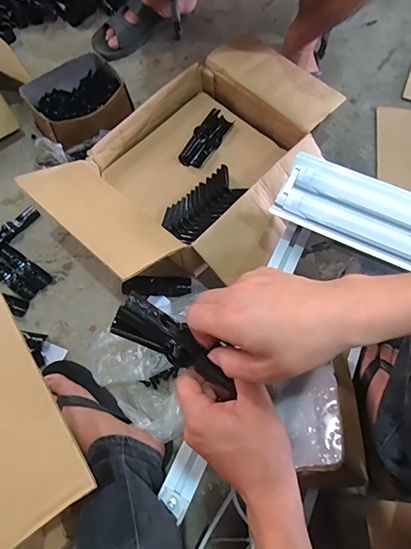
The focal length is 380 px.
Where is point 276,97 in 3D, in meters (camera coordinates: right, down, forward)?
(0.138, -0.345, 0.746)

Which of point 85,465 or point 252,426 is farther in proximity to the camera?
point 85,465

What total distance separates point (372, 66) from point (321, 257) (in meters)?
0.562

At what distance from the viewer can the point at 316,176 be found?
572mm

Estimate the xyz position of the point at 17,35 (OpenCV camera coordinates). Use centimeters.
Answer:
(-51.0, -64.7, 103.7)

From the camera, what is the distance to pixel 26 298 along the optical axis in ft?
2.436

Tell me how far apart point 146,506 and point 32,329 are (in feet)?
1.371

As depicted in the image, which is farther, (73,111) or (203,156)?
(73,111)

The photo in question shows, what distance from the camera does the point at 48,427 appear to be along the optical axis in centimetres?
38.4

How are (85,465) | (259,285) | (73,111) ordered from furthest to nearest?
(73,111) → (85,465) → (259,285)

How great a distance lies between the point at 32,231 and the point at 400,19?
43.78 inches

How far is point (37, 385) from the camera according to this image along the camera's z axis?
0.402 meters

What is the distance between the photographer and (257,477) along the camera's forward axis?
11.36 inches

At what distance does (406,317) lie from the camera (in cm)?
25.7

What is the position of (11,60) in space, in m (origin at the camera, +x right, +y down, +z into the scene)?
(-0.463, -0.510, 0.911)

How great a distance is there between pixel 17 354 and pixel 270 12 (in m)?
1.107

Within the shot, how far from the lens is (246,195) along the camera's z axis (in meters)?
0.662

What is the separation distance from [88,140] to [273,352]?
0.751 meters

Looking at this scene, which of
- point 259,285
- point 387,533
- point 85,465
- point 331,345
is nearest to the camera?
point 331,345

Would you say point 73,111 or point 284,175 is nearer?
point 284,175

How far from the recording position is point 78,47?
1.023 m

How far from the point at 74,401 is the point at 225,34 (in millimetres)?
1011

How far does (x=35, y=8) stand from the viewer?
1.040 meters
